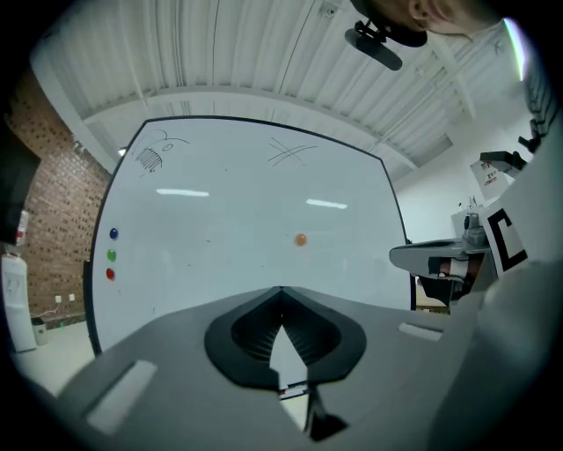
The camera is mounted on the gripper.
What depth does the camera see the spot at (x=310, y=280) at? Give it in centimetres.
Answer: Around 32.9 cm.
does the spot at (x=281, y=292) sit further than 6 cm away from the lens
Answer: Yes.
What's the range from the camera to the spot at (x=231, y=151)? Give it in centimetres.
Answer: Estimated at 37.8 cm.
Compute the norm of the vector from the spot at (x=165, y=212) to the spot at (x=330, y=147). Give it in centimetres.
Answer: Just about 64.1 cm.
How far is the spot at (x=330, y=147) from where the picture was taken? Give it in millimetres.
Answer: About 516 mm.
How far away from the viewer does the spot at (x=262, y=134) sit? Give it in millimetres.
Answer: Estimated at 434 mm.
